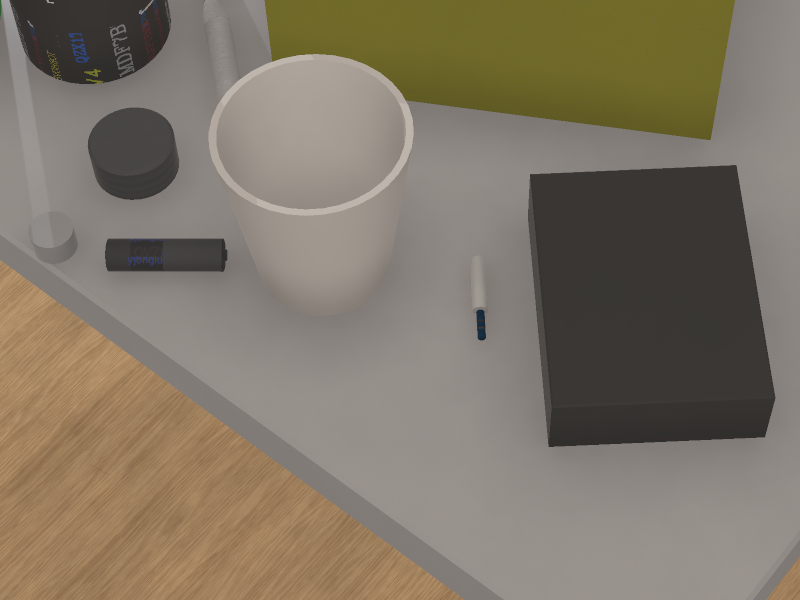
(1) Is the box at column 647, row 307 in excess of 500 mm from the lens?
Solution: Yes.
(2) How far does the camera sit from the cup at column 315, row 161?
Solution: 819 mm.
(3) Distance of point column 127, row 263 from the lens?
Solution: 819 mm.
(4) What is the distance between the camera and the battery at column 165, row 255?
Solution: 818 mm.
